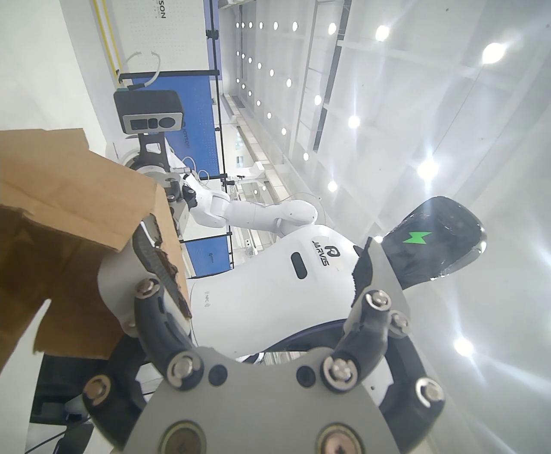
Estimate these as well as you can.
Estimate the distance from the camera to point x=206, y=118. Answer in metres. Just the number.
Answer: 2.80
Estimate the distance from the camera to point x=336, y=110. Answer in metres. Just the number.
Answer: 4.85
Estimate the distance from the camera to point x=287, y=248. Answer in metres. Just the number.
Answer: 0.50
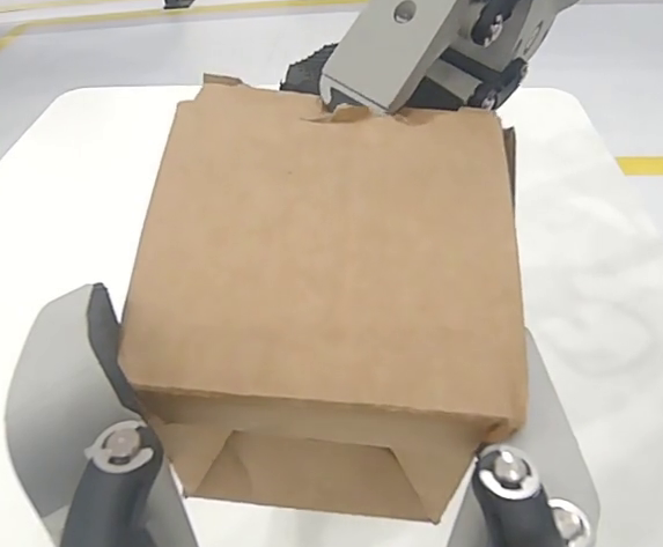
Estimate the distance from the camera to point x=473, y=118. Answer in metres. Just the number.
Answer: 0.14
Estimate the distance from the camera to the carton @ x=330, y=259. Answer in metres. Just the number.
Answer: 0.12
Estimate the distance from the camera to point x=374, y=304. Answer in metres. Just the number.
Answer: 0.11
